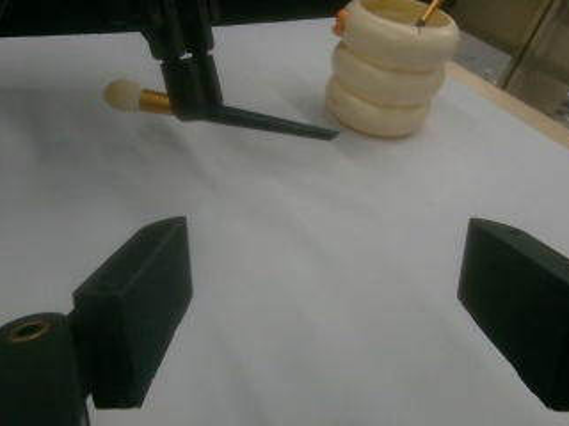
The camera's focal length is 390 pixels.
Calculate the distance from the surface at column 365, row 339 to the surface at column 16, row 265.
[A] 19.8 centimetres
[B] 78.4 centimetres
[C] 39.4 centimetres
A

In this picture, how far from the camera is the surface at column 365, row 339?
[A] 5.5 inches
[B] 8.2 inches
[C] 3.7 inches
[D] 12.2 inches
B

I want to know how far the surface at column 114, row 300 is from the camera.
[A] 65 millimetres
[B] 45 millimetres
A

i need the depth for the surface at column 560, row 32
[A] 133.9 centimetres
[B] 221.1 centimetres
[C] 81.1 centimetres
A

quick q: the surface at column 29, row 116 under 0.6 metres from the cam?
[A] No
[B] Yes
B

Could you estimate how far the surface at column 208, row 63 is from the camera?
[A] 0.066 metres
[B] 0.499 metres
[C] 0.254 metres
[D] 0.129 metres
C

